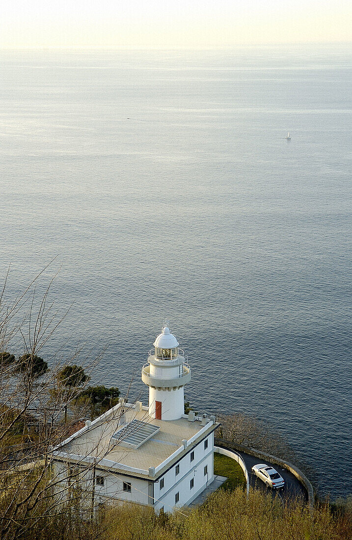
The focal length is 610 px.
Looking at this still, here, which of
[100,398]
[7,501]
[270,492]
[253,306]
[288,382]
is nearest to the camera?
[7,501]

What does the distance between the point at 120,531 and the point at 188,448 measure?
10.2 m

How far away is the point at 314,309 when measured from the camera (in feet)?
244

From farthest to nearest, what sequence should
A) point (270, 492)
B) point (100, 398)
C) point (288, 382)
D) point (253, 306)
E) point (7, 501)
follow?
point (253, 306), point (288, 382), point (100, 398), point (270, 492), point (7, 501)

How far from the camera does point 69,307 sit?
236 ft

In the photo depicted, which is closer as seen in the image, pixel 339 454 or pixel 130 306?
pixel 339 454

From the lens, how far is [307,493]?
1576 inches

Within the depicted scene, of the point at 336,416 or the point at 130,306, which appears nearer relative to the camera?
the point at 336,416

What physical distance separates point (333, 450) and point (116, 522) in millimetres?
28860

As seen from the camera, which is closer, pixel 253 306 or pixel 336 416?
pixel 336 416

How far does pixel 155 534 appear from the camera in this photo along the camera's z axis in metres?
25.0

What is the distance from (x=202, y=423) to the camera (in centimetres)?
3703

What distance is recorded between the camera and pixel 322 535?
24.7 meters

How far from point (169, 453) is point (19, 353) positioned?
109ft

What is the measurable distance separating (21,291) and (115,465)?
48314 mm

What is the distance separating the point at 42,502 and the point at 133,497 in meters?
16.1

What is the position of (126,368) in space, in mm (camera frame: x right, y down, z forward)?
(-4962, 9899, 61531)

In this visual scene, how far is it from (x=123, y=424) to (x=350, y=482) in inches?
816

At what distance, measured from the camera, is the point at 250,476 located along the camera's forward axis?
40.4 metres

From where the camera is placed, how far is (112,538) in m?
22.3

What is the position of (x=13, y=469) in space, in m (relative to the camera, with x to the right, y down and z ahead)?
(-3.87, 4.73, 14.62)

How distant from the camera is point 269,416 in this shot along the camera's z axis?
55062 millimetres

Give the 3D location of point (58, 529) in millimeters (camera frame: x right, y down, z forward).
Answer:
(-3285, 7233, 17141)
